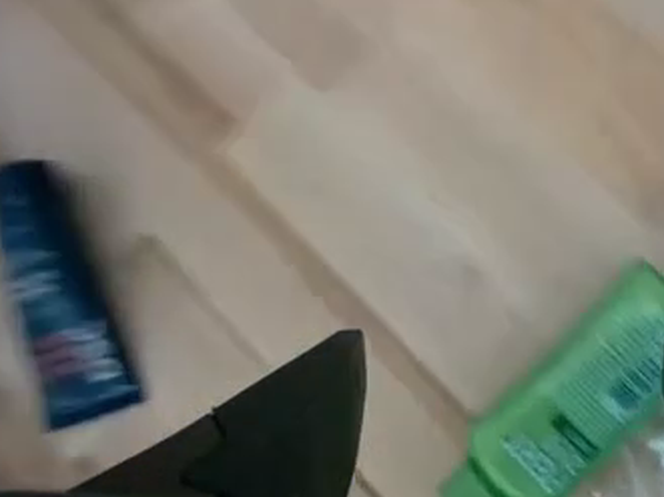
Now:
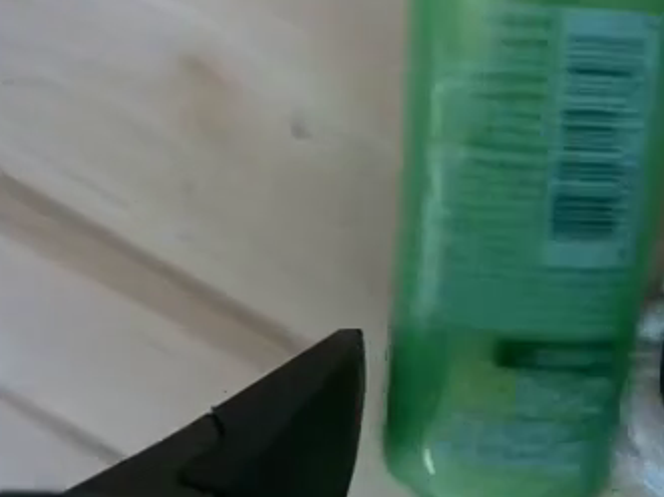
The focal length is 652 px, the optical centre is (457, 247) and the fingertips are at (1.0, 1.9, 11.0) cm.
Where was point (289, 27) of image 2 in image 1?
[522, 266]
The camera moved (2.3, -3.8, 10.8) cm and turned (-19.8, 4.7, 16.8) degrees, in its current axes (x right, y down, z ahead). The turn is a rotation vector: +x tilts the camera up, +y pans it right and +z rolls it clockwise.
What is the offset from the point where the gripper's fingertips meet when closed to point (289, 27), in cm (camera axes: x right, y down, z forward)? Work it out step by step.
Match in image 1: (522, 266)
Lens distortion: small
With the camera's turn undone = (522, 266) rotated by (19.8, -4.7, -16.8) degrees = (439, 24)
Parallax in x = 439 - 289 = 150 px
Pixels from centre = 439 - 457 = -18 px
Depth = (focal length * move right - pixels from centre * move ahead) / parallax = (652 * 2.3 - (-18) * 10.8) / 150 = (1499.6 - (-194.4)) / 150 = 1694 / 150 = 11.3 cm
Right of the camera = (x - centre x) * depth / focal length = (289 - 457) * 11.3 / 652 = -2.9 cm
Down from the camera = (y - centre y) * depth / focal length = (27 - 247) * 11.3 / 652 = -3.8 cm
From the fingertips = (right, down, depth) - fingertips = (-2.9, -3.8, 11.3) - (1.0, 1.9, 11.0) = (-3.9, -5.7, 0.3) cm
Between the fingers? no
